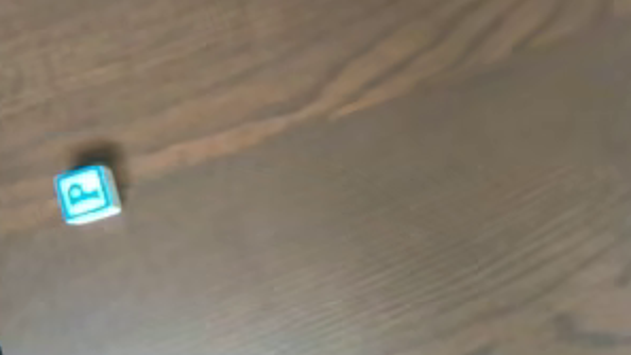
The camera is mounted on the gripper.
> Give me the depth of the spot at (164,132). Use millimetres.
473 millimetres
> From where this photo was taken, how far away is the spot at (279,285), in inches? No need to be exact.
18 inches
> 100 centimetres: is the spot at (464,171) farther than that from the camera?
no
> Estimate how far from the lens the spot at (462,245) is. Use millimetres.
475 millimetres
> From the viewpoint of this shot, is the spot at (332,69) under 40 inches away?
yes
